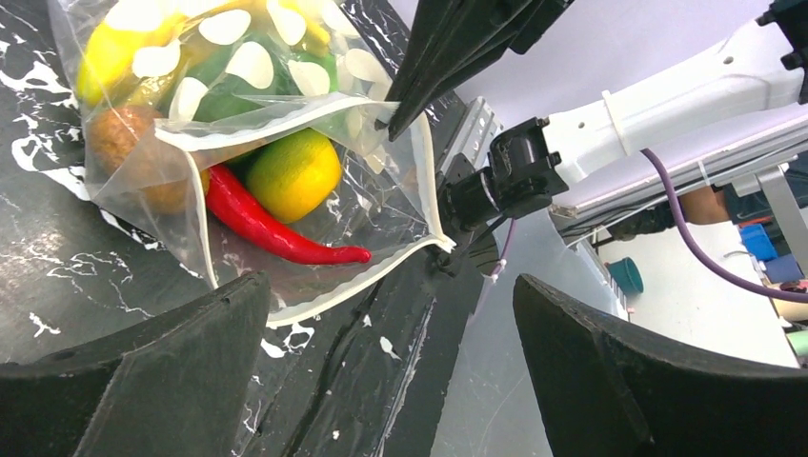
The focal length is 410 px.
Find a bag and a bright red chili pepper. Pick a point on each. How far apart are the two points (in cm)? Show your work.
Bag: pixel (217, 81), depth ≈ 20.1 cm
Bright red chili pepper: pixel (233, 205), depth ≈ 28.0 cm
Difference in the image plane ≈ 6.0 cm
Depth difference = 28.0 - 20.1 = 7.9 cm
Total distance = √(difference in the image plane² + depth difference²) = √(6.0² + 7.9²) = 9.9 cm
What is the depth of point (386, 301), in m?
0.396
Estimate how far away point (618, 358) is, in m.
0.081
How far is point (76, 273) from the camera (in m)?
0.226
